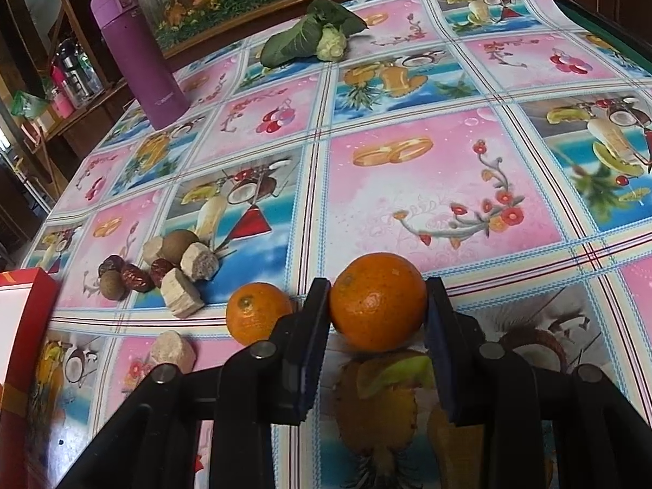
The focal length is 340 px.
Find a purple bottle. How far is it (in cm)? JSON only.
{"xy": [135, 51], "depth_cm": 31.1}
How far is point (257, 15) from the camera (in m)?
1.027
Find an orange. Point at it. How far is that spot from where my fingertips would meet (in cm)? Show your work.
Where the fingertips would meet: at (377, 296), depth ≈ 12.9 cm
Orange: at (379, 296), depth ≈ 9.9 cm
Forward = object depth - fingertip depth = 9.9 - 12.9 = -3.0 cm
Right of the fingertips ≈ 0.0 cm
Down from the fingertips ≈ -0.9 cm
Distance = sqrt(forward^2 + right^2 + down^2) = sqrt((-3.0)^2 + 0.0^2 + (-0.9)^2) = 3.1 cm
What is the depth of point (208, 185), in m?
0.249
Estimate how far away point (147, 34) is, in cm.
31.8
